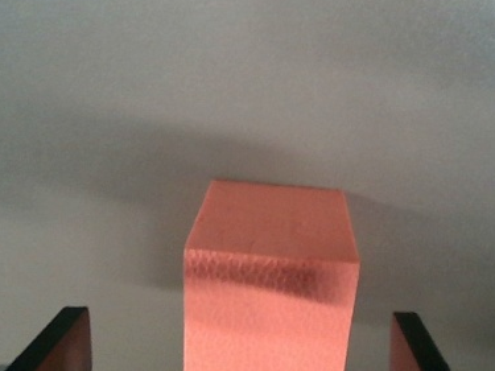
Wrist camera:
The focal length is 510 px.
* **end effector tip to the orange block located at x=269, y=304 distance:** 18 millimeters
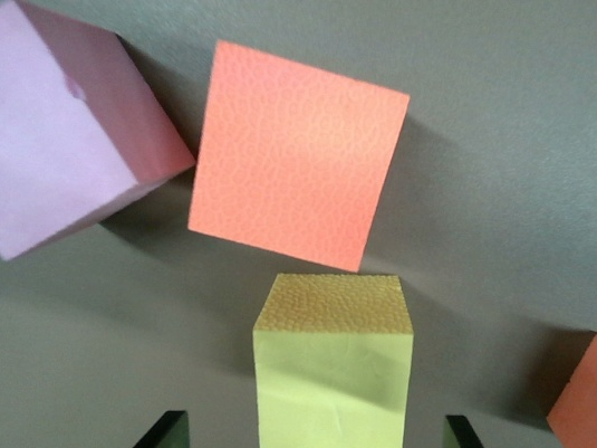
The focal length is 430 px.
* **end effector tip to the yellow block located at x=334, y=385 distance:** 20 millimeters
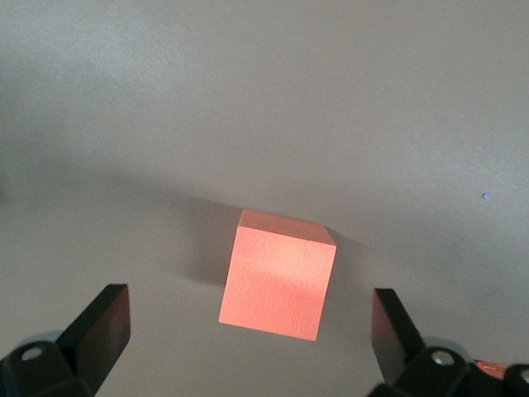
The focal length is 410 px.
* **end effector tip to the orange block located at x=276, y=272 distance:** 81 millimeters
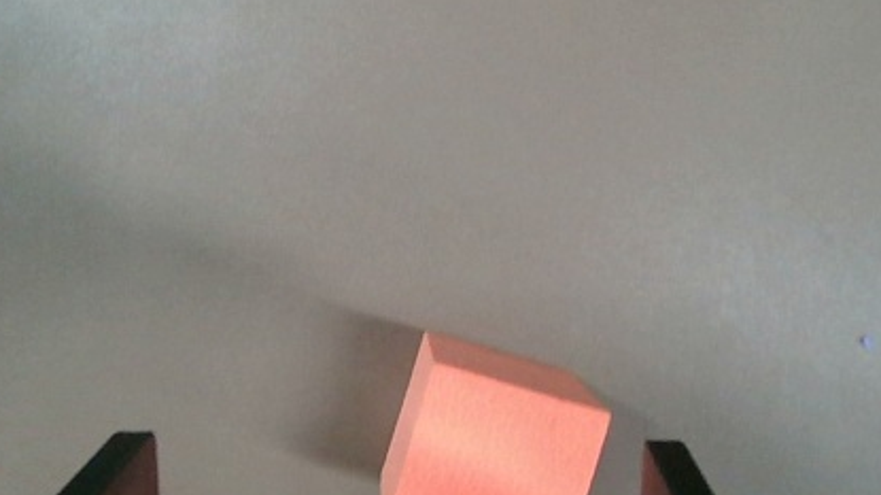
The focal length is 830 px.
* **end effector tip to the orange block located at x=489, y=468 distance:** 103 millimeters
